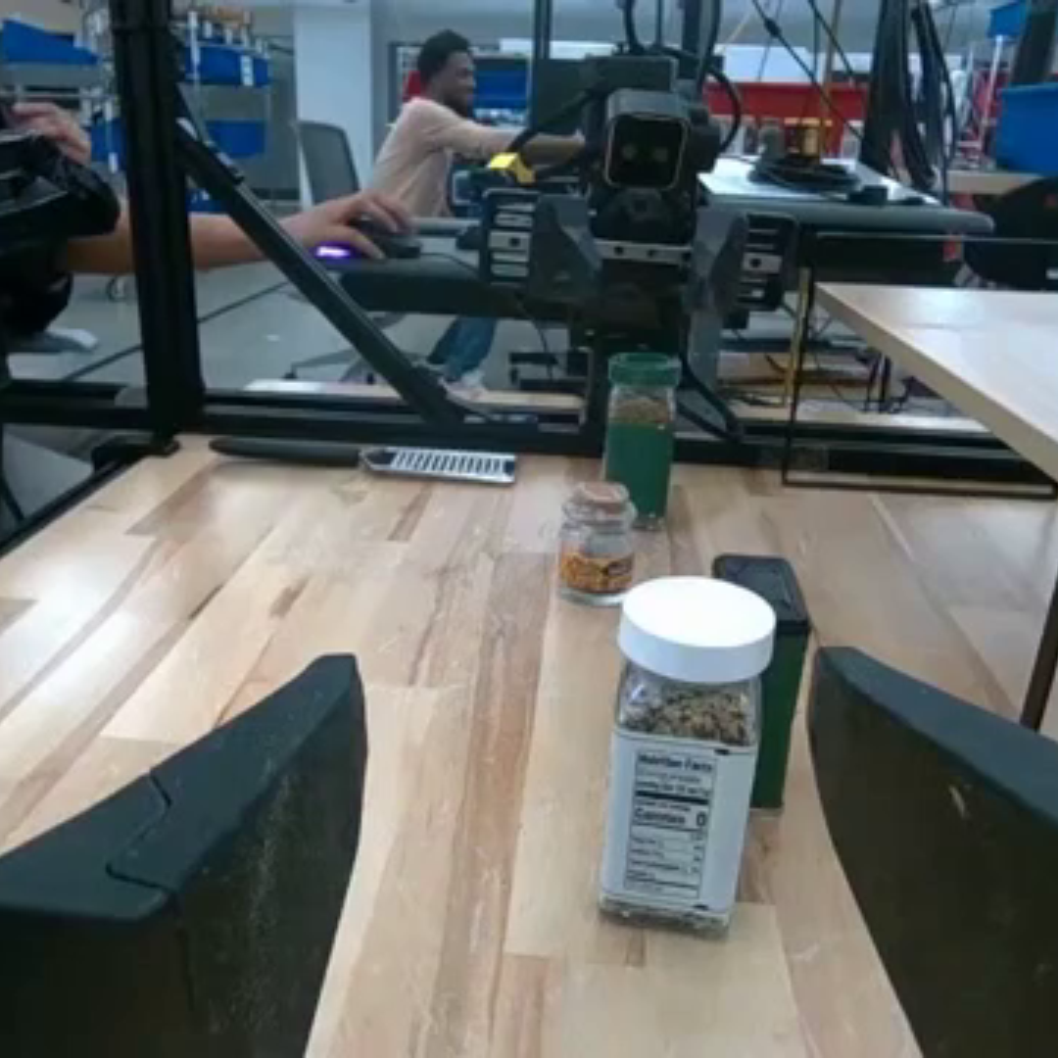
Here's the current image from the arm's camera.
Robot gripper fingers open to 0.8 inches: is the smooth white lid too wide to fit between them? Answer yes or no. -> yes
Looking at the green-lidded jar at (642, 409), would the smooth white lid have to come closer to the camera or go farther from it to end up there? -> farther
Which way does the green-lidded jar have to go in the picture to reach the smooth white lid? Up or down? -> down
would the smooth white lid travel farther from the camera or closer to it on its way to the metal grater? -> farther
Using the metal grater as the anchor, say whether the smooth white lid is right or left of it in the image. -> right
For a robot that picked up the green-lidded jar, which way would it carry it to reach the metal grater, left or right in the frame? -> left
